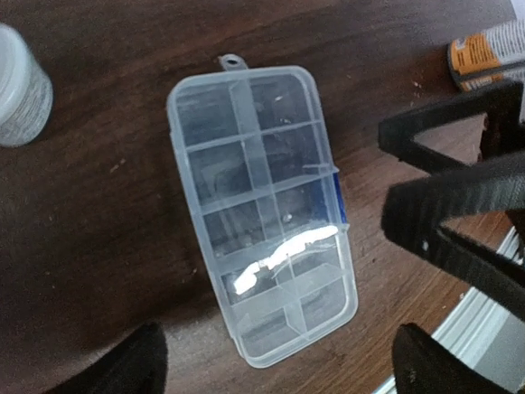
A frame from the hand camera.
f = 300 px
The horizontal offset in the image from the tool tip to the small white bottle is 3.1 inches to the left.
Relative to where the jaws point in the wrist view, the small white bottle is 3.2 inches up.
